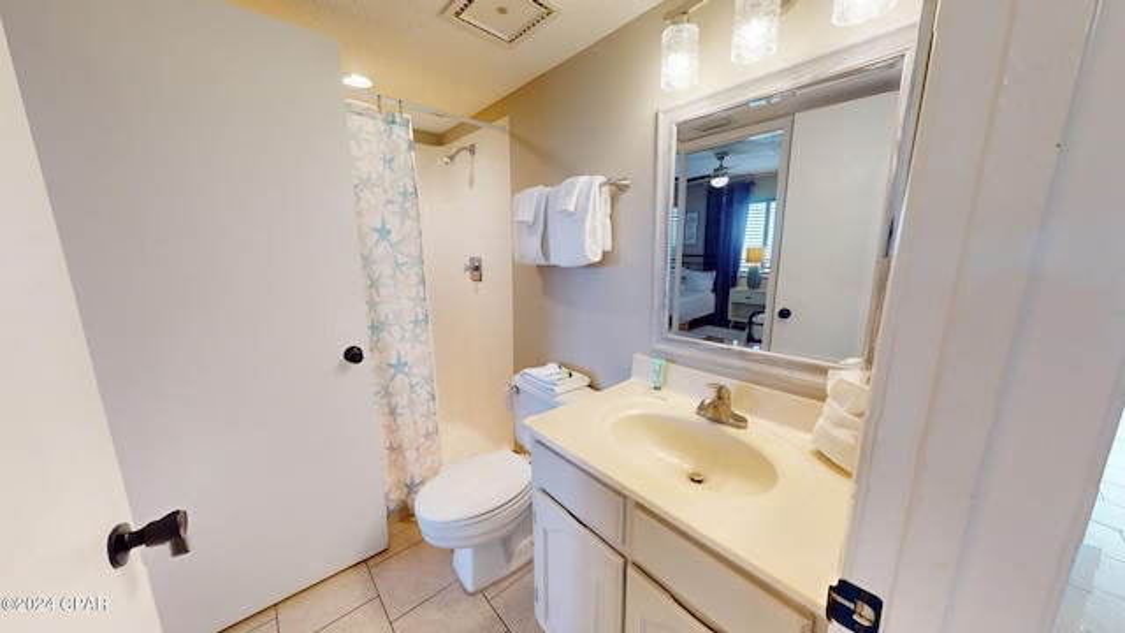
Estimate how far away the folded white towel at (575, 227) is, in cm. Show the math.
Opposite edges: (578, 176), (578, 267)
Real span ≈ 35.7 cm
Span in pixels = 267 - 176 = 91 px
Focal length ≈ 380 px
Distance = focal length · real span / span in pixels = 380 · 35.7 / 91 = 149.1 cm
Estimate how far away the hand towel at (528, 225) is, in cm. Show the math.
Opposite edges: (531, 187), (528, 264)
Real span ≈ 35.3 cm
Span in pixels = √((531 - 528)² + (264 - 187)²) = 77 px
Distance = focal length · real span / span in pixels = 380 · 35.3 / 77 = 174.2 cm
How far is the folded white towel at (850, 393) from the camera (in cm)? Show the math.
Opposite edges: (853, 369), (853, 415)
Real span ≈ 10.3 cm
Span in pixels = 415 - 369 = 46 px
Distance = focal length · real span / span in pixels = 380 · 10.3 / 46 = 85.1 cm
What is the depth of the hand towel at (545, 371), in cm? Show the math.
Opposite edges: (520, 371), (572, 372)
Real span ≈ 24.0 cm
Span in pixels = √((572 - 520)² + (372 - 371)²) = 52 px
Distance = focal length · real span / span in pixels = 380 · 24.0 / 52 = 175.4 cm
